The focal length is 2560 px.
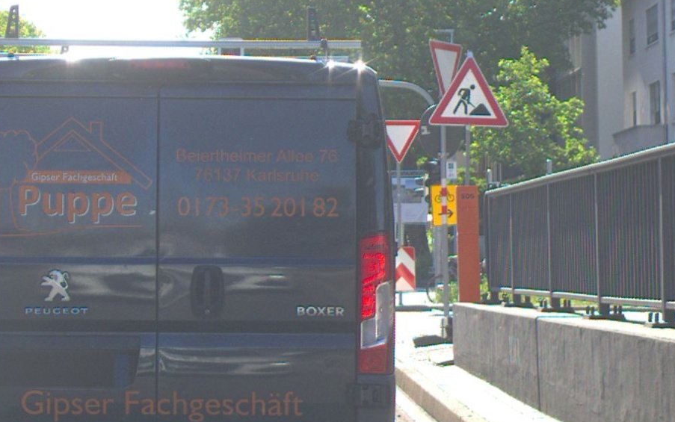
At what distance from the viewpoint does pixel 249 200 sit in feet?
34.5

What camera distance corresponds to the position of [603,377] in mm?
15440

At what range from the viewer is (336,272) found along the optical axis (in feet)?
34.4

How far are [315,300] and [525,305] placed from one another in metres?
11.2

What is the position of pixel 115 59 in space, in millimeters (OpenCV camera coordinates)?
(-1012, -689, 11668)

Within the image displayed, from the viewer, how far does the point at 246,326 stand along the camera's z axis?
1045cm

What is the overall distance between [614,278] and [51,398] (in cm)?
750

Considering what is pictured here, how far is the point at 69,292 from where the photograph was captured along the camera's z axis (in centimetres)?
1039

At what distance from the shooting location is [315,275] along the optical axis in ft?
34.4

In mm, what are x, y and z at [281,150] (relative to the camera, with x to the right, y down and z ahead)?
(-228, -245, 10440)

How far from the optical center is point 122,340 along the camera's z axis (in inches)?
408

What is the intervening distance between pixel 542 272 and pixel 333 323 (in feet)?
35.8

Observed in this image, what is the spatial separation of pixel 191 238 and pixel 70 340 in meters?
0.65

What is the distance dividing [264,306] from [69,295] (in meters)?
0.80

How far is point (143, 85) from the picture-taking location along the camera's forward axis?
1052cm

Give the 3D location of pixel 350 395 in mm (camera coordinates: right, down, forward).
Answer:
(53, 751, 10478)

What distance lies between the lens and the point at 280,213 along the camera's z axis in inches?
413

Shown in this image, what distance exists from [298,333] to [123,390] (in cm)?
76
